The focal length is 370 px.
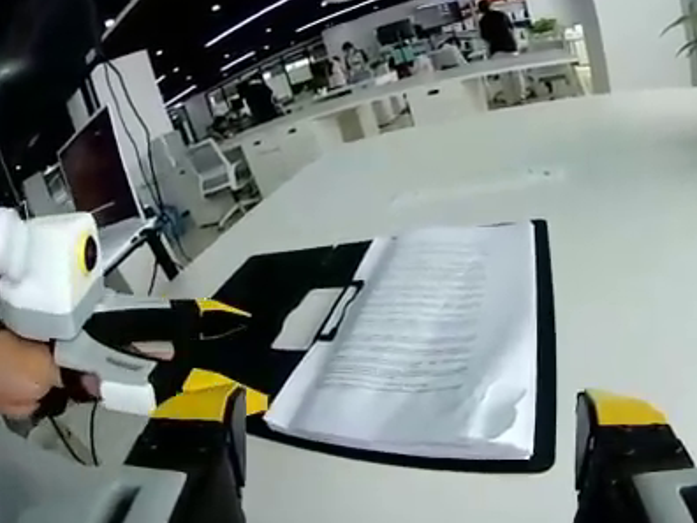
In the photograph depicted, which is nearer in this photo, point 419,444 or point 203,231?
point 419,444

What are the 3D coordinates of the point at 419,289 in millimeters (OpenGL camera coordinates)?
(72, -29, -375)

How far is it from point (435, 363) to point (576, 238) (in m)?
0.222

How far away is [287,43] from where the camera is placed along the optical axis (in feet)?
17.227

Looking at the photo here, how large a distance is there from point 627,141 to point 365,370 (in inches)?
23.95

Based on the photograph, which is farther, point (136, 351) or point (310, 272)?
point (310, 272)

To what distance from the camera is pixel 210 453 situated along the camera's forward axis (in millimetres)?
108

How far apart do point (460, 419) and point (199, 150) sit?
3.523m

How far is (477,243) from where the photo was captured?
40.8 cm

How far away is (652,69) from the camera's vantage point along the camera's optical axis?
171.3 cm

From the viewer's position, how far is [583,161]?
50.5 cm

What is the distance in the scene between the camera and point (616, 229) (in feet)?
1.097

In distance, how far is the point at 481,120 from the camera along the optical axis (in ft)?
3.091

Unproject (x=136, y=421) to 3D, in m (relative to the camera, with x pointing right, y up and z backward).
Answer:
(-0.261, -0.194, -0.366)

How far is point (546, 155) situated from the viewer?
0.575 metres

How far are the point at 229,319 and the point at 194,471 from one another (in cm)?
18.4

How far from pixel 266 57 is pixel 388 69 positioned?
1989 mm

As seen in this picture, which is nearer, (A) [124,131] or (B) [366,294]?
(B) [366,294]

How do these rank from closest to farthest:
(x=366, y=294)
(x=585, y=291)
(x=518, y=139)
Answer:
(x=585, y=291) → (x=366, y=294) → (x=518, y=139)

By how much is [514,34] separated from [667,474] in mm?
4877

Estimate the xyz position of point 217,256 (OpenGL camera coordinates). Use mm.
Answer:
(-274, 8, -740)

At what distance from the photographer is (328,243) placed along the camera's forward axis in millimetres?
585

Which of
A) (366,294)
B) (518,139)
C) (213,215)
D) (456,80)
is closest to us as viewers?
(366,294)
